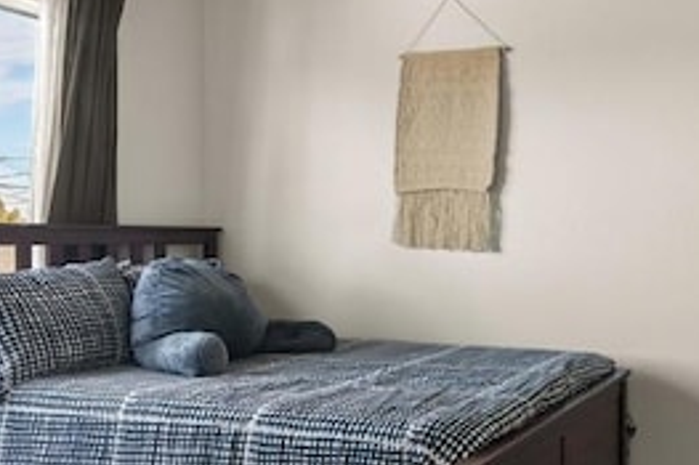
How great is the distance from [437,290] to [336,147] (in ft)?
2.57

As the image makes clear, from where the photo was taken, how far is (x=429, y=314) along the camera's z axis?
3.24 metres

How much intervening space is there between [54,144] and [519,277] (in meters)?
1.79

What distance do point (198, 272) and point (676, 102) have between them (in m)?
1.80

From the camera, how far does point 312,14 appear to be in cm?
360

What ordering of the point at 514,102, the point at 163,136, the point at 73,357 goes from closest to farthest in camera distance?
the point at 73,357
the point at 514,102
the point at 163,136

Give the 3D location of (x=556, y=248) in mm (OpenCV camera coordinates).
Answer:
(801, 62, 2949)

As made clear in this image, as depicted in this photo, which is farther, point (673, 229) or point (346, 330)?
point (346, 330)

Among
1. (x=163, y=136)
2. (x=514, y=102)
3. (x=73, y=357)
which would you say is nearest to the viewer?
(x=73, y=357)

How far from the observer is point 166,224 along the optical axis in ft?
12.1

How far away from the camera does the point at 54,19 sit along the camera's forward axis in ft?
10.4

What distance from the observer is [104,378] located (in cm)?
245

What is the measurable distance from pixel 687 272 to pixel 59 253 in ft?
7.51

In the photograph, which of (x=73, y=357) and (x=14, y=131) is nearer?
(x=73, y=357)

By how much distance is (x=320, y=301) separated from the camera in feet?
11.6

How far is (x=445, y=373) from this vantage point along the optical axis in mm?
2415

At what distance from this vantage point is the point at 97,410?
2184mm

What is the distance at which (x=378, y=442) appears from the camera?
5.65ft

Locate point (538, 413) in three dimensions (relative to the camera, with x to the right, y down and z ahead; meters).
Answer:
(0.50, 0.47, 2.02)

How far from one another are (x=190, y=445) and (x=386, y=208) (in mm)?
1599

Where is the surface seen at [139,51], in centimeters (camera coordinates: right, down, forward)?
(-86, -77, 359)

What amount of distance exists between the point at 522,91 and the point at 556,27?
0.27 meters

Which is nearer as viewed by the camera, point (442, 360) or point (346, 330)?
point (442, 360)
